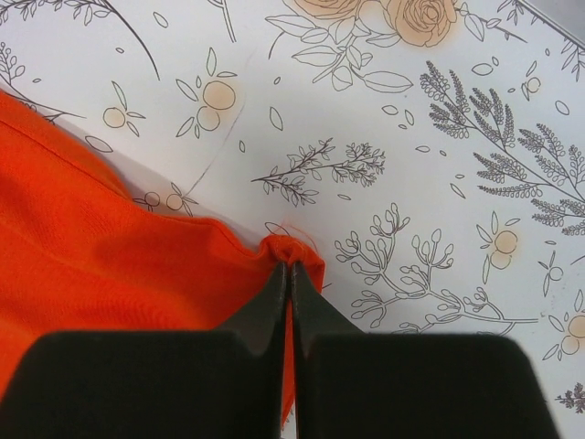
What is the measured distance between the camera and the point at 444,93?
14.8 centimetres

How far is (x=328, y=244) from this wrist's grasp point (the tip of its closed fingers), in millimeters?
20

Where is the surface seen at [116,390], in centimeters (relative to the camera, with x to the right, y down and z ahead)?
(-1.5, 1.4, 3.1)

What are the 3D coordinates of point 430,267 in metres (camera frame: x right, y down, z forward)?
(0.061, 0.019, 0.158)

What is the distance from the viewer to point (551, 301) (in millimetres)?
164

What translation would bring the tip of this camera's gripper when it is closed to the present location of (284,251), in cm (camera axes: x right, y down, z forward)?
(-0.2, -0.7, 0.1)

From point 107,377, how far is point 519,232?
6.83 inches

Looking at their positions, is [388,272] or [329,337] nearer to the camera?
[329,337]

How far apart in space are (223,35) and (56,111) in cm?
7.2

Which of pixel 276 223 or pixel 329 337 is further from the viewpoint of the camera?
pixel 276 223

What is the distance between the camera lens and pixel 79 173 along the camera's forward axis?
138 millimetres

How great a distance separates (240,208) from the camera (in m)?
0.150

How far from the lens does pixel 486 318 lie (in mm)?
164

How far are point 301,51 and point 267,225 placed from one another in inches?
2.80

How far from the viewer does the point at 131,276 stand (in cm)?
14.8

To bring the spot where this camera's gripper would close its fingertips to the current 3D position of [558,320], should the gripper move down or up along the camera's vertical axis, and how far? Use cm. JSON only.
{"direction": "down", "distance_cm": 2.6}

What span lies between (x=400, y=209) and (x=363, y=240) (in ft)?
0.068

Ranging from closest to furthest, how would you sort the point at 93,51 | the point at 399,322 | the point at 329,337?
the point at 329,337
the point at 93,51
the point at 399,322

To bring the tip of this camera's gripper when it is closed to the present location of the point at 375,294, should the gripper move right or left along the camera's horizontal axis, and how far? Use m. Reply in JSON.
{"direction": "right", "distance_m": 0.038}

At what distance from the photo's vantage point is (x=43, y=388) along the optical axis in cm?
3.1

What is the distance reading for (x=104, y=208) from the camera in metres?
0.140

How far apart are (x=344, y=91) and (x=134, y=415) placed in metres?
0.140

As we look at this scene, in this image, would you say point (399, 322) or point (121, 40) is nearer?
point (121, 40)

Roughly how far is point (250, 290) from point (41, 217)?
8.7 centimetres

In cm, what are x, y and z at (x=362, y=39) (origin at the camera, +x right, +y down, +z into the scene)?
(2.8, -7.4, 14.3)

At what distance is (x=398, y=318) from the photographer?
16.1 cm

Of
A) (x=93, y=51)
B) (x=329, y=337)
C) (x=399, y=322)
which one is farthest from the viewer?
(x=399, y=322)
